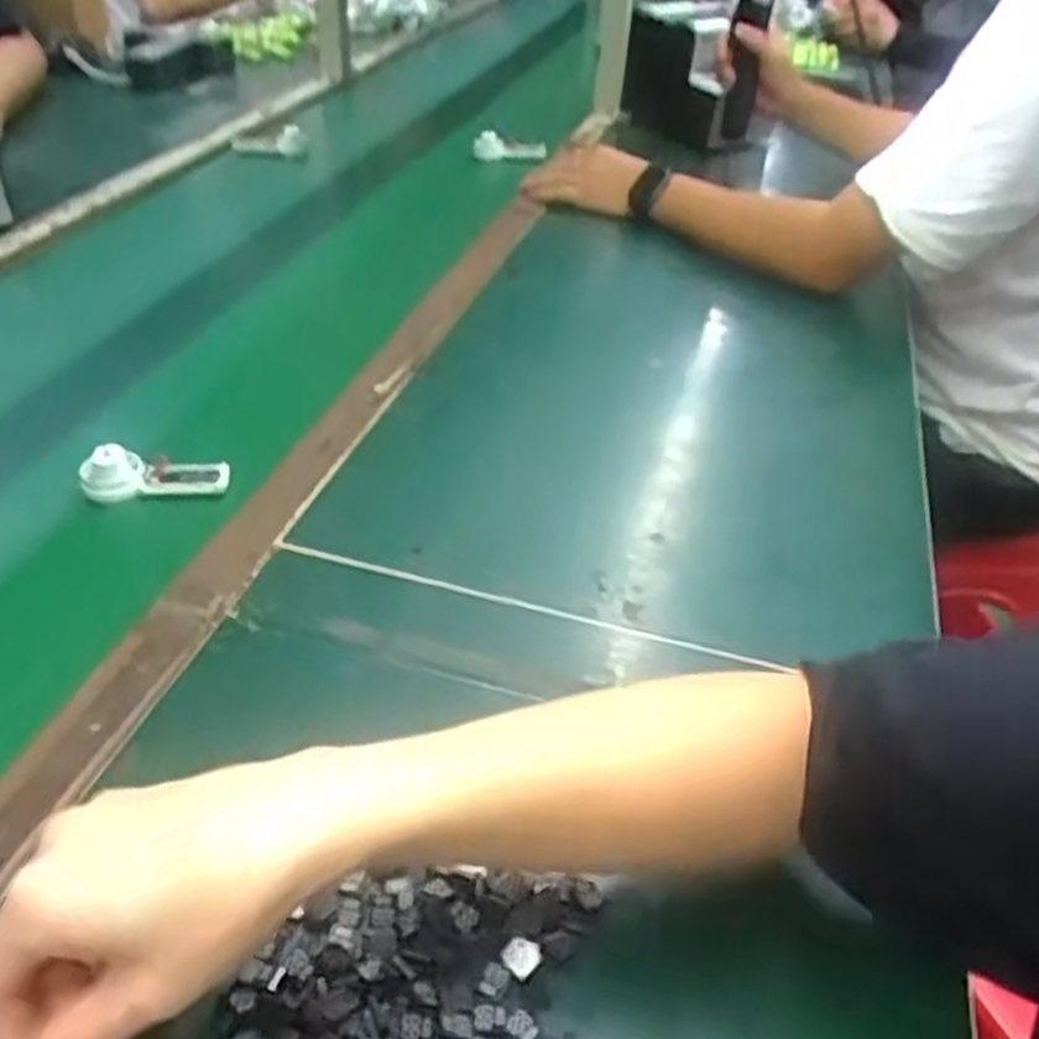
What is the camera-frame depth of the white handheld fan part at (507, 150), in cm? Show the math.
Opposite edges: (472, 146), (546, 146)
Physical size parallel to the image plane ≈ 8.9 cm
Size in pixels = 546 - 472 = 74 px
Focal length ≈ 980 px
Distance from the camera = focal length · physical size / size in pixels = 980 · 8.9 / 74 = 117.9 cm
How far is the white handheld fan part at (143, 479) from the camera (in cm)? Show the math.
Opposite edges: (78, 473), (230, 473)
Physical size parallel to the image plane ≈ 10.1 cm
Size in pixels = 230 - 78 = 152 px
Distance from the camera = focal length · physical size / size in pixels = 980 · 10.1 / 152 = 65.1 cm
